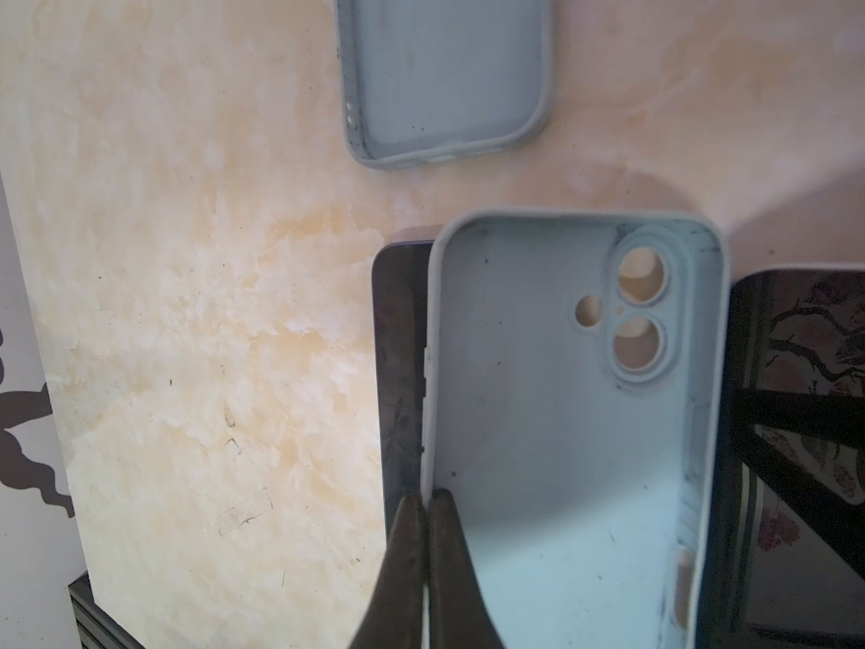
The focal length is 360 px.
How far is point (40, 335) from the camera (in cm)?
34.2
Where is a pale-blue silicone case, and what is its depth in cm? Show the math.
Pixel: (570, 447)
Opposite edges: (424, 424), (714, 435)
Apparent span = √((714 − 424)² + (435 − 424)²) = 290 px
True span ≈ 7.5 cm
Depth = focal length × true span ÷ apparent span = 360 × 7.5 ÷ 290 = 9.3 cm
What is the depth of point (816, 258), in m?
0.088
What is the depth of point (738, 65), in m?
0.089
